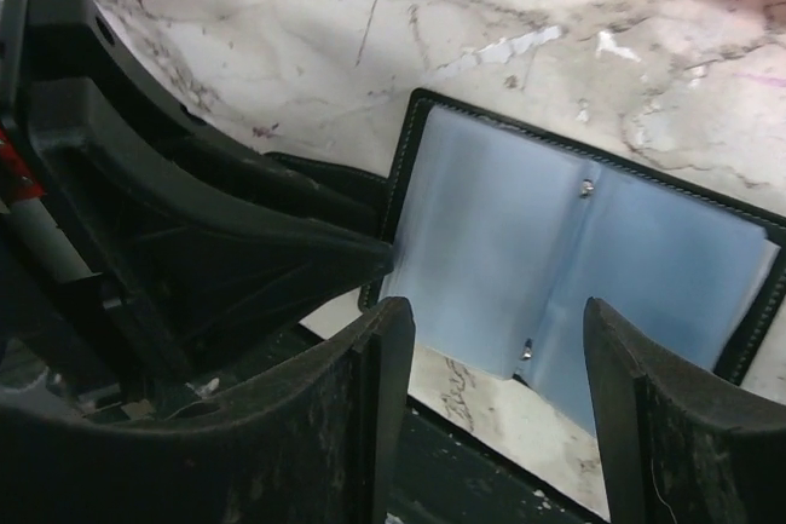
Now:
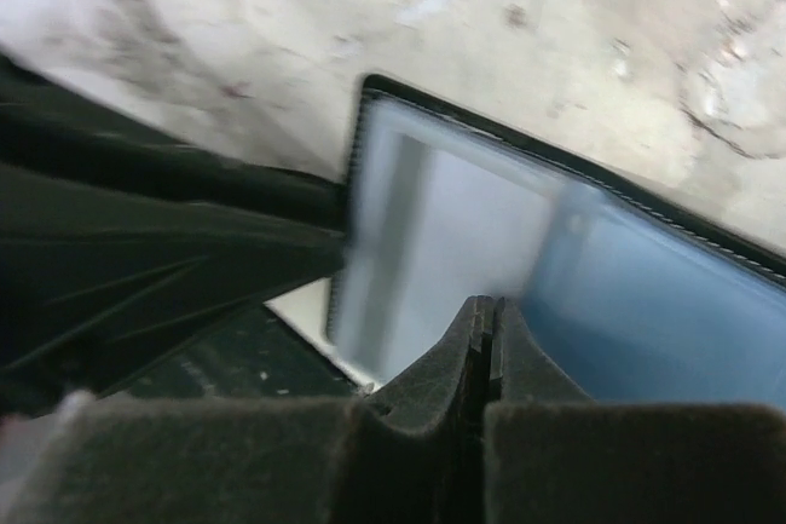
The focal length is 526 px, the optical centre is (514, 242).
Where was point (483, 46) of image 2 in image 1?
[487, 101]
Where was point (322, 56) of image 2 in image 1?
[353, 105]
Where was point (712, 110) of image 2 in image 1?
[641, 142]
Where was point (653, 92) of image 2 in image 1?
[604, 131]
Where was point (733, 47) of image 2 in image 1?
[651, 104]
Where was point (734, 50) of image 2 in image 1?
[652, 105]
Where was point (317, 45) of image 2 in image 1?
[349, 97]
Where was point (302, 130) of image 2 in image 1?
[330, 161]
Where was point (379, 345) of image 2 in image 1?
hidden
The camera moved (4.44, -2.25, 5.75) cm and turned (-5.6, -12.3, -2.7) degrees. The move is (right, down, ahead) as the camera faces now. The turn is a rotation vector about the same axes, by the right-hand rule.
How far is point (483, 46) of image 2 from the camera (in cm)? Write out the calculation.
Same point in image 1: (487, 101)
Lens distortion: small
Without the rotation = (487, 101) rotated by (5.6, 12.3, 2.7) degrees = (610, 43)
Shift in x = 610 - 483 = 127 px
Pixels from centre = 610 - 514 = 96 px
Depth = (focal length * move right - pixels from centre * move ahead) / shift = (526 * 4.44 - 96 * 5.75) / 127 = (2335.44 - 552) / 127 = 1783.44 / 127 = 14.0 cm
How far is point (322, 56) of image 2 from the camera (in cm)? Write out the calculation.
Same point in image 1: (353, 105)
Lens distortion: small
Without the rotation = (353, 105) rotated by (5.6, 12.3, 2.7) degrees = (475, 50)
Shift in x = 475 - 322 = 153 px
Pixels from centre = 475 - 514 = -39 px
Depth = (focal length * move right - pixels from centre * move ahead) / shift = (526 * 4.44 - (-39) * 5.75) / 153 = (2335.44 - (-224.25)) / 153 = 2559.69 / 153 = 16.7 cm
